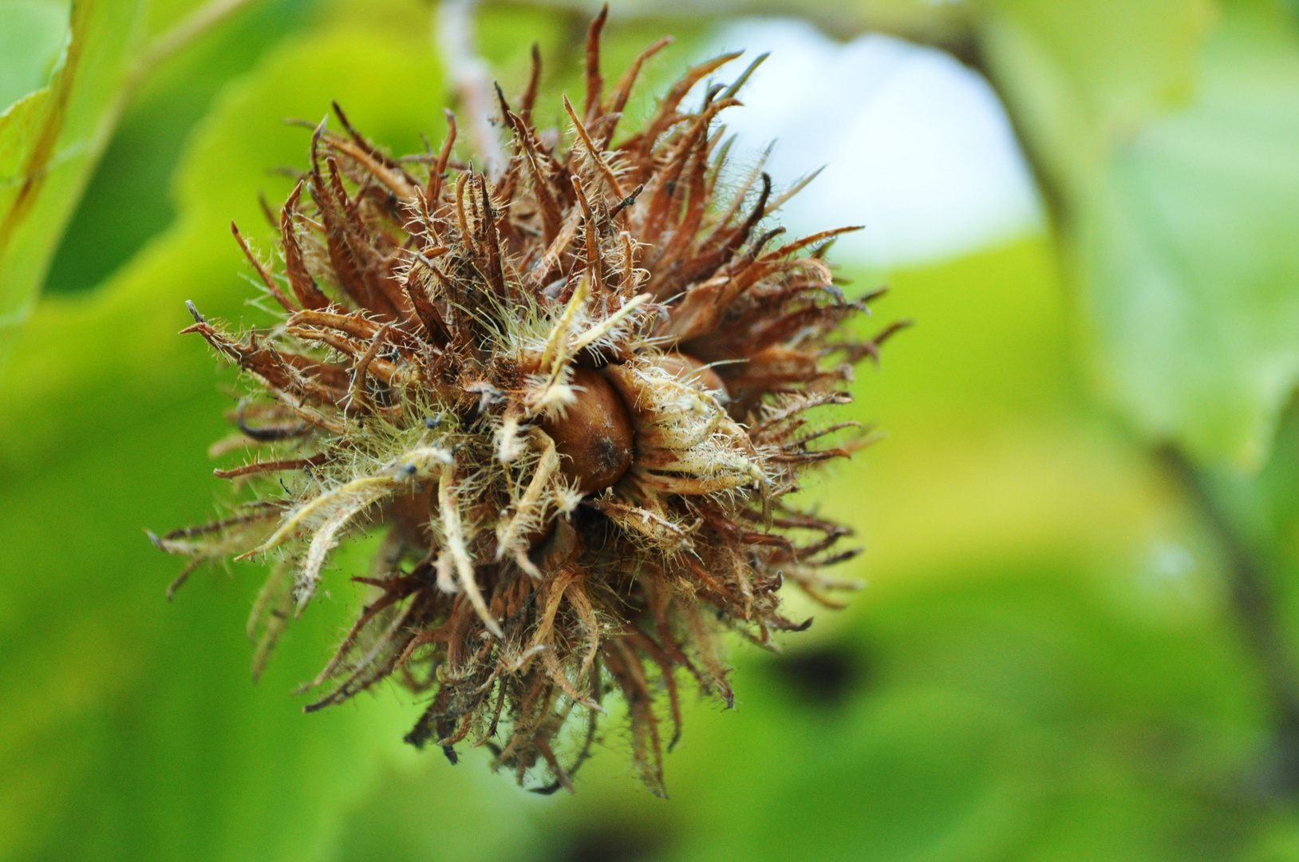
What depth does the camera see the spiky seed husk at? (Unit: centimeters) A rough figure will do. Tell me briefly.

Roughly 15 cm from the viewpoint.

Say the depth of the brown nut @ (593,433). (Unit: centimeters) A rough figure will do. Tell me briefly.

Close to 15 cm.

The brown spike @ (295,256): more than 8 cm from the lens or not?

yep

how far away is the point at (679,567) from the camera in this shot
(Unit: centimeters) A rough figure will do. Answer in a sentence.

That's 15 cm.

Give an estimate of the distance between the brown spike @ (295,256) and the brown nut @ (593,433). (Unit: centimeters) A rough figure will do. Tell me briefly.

About 3 cm, straight-line.

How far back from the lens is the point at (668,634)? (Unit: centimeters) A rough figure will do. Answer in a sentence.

The point at (668,634) sits about 16 cm away.

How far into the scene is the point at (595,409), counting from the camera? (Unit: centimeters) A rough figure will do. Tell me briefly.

15 cm or so.

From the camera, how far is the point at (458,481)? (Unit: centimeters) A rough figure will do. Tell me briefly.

Around 15 cm.

